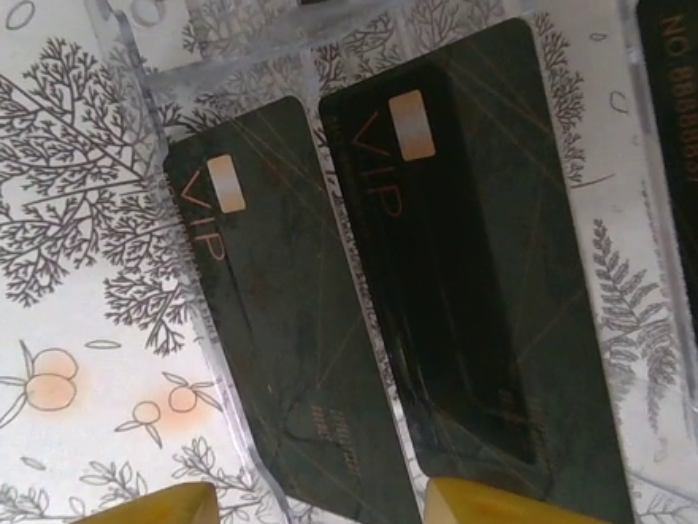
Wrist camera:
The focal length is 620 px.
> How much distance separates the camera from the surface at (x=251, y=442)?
Approximately 154 mm.
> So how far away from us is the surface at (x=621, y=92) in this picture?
Approximately 173 mm.
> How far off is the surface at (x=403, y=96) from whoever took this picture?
Approximately 101 mm.
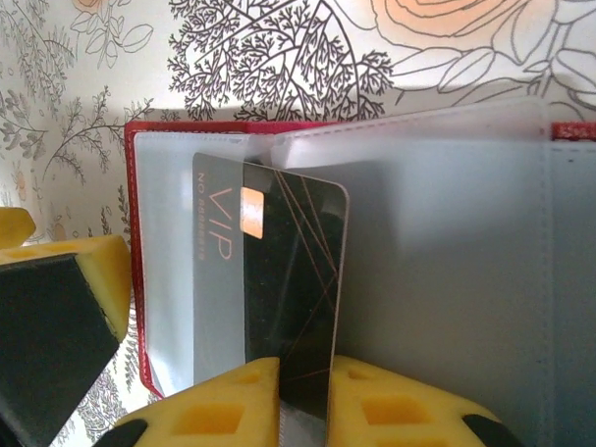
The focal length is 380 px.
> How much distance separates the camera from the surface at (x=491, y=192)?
Approximately 68 mm.
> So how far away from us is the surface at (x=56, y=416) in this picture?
Approximately 112 mm.
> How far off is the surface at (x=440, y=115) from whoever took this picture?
Approximately 74 mm.
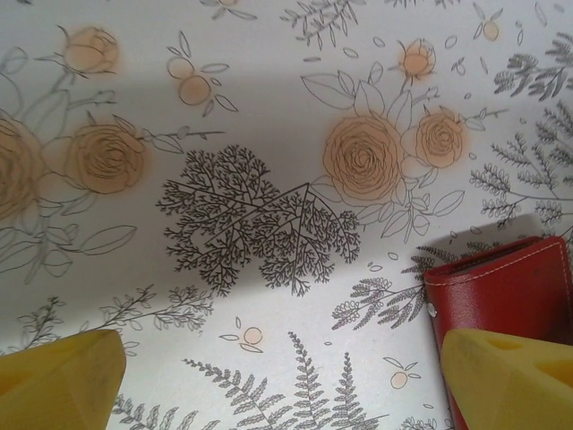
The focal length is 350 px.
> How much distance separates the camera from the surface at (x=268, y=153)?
Approximately 146 mm.
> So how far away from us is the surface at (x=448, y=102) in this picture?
Approximately 169 mm.
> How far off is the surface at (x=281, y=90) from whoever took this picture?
Approximately 148 mm.
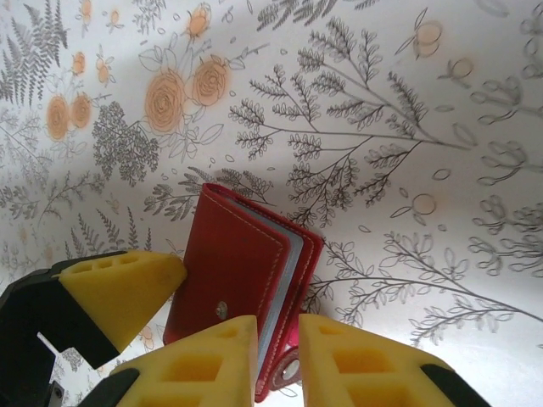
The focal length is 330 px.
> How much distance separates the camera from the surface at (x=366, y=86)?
Approximately 148 mm.
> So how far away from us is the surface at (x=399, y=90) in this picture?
Approximately 140 mm.
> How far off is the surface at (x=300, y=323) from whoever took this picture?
Approximately 83 mm.
